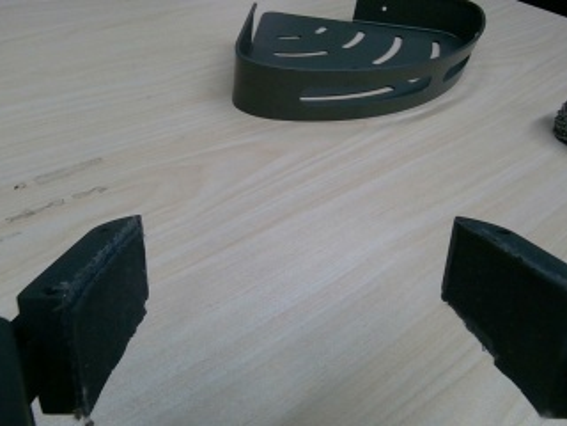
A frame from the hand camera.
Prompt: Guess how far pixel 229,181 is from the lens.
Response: 0.235 m

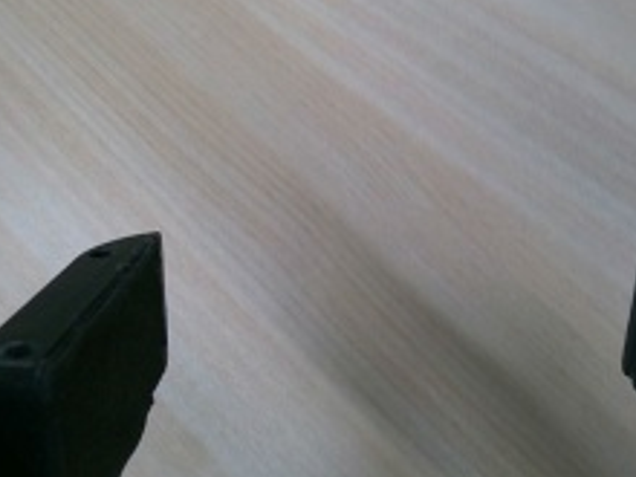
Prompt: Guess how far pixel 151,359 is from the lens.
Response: 0.090 m

